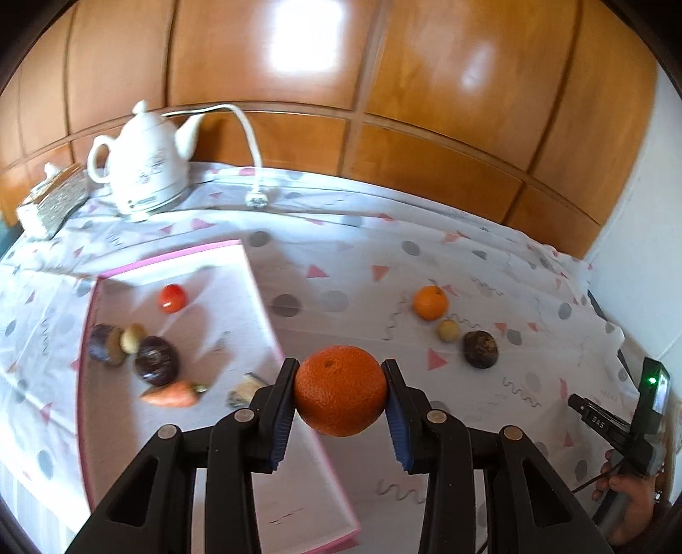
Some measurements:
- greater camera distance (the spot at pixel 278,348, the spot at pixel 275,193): The spot at pixel 275,193.
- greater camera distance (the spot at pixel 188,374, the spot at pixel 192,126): The spot at pixel 192,126.
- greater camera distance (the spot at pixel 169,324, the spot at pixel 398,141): The spot at pixel 398,141.
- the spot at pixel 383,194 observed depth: 0.452 m.
